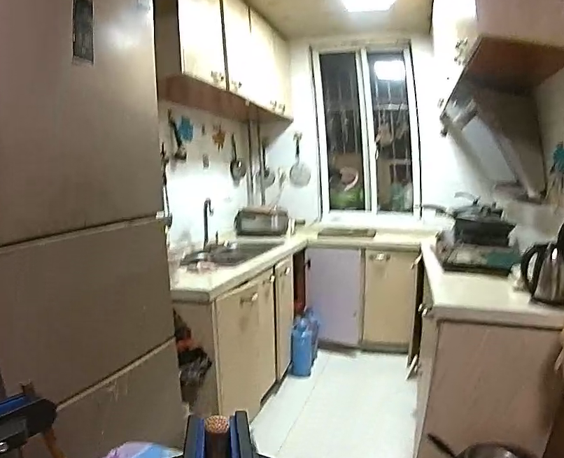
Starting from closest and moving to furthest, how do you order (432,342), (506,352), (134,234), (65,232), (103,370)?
(65,232) → (103,370) → (134,234) → (506,352) → (432,342)

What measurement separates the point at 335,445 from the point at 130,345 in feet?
4.12

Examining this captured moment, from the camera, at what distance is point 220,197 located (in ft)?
9.52

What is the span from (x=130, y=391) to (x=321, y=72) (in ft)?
9.73

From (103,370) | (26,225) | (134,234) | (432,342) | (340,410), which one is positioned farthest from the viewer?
(340,410)

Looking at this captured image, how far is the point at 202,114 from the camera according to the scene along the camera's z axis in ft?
8.86

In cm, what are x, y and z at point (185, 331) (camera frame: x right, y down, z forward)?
(-37.3, 39.6, 160.6)

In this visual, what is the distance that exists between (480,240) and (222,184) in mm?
1755

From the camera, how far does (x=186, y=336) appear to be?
5.273 feet

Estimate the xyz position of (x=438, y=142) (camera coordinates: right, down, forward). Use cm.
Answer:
(117.9, -68.3, 306.7)

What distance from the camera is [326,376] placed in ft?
8.44

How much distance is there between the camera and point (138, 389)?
100.0cm

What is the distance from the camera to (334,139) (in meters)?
3.38

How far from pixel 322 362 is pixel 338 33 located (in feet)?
8.03

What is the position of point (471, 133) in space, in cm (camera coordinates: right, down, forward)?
(107.0, -56.7, 222.9)

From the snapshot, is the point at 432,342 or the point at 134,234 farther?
the point at 432,342

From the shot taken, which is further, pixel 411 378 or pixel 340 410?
pixel 411 378

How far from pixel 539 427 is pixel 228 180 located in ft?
8.06

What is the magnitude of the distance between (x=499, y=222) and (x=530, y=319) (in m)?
0.68

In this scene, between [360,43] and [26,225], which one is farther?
[360,43]

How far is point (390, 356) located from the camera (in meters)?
2.84

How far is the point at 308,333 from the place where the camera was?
261.1 centimetres

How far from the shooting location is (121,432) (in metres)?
0.93
